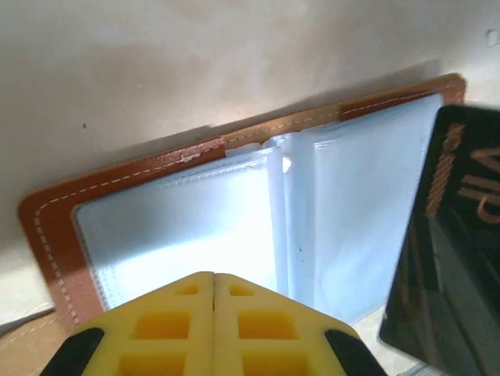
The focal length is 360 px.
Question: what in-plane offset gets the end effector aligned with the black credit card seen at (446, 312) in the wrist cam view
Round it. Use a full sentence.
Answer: To aim the arm at the black credit card seen at (446, 312), jog it 6 centimeters to the right and 1 centimeter down.

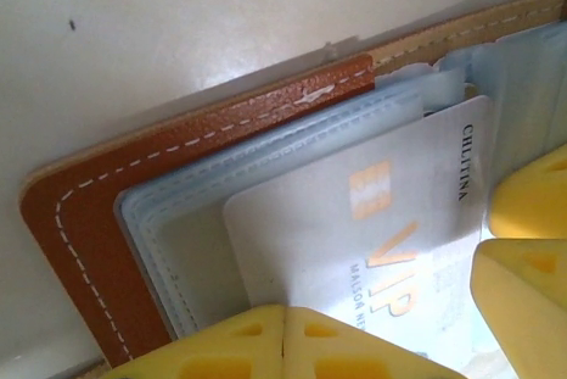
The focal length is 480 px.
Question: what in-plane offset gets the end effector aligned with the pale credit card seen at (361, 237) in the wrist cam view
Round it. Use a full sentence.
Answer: To aim the arm at the pale credit card seen at (361, 237), jog it 1 centimeter to the right and 2 centimeters up.

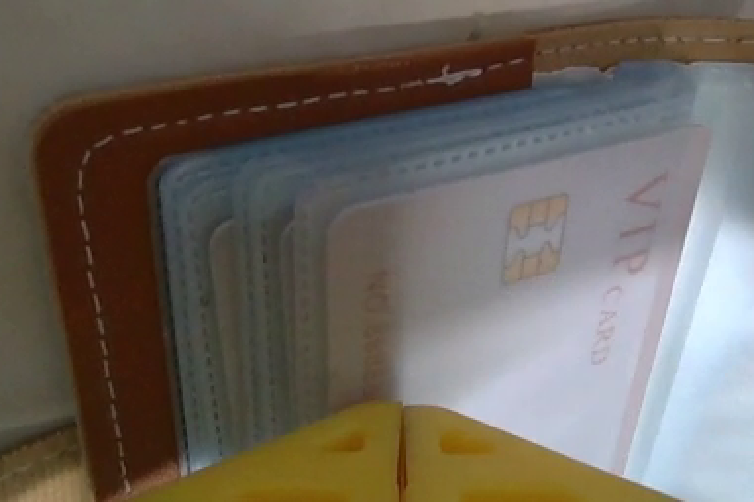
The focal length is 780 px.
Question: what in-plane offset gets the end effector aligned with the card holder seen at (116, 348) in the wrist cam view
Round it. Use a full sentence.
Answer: To aim the arm at the card holder seen at (116, 348), jog it 3 centimeters to the left and 2 centimeters up.

